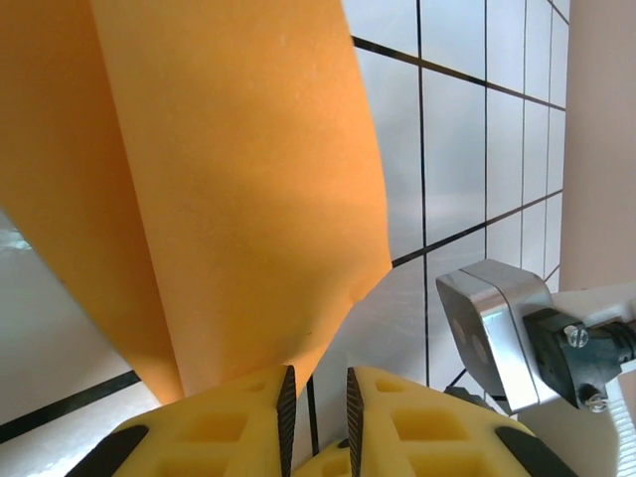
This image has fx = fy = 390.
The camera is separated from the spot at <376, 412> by 68 millimetres.
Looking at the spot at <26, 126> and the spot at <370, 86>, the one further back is the spot at <370, 86>.
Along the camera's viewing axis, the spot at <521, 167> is 359 millimetres out.
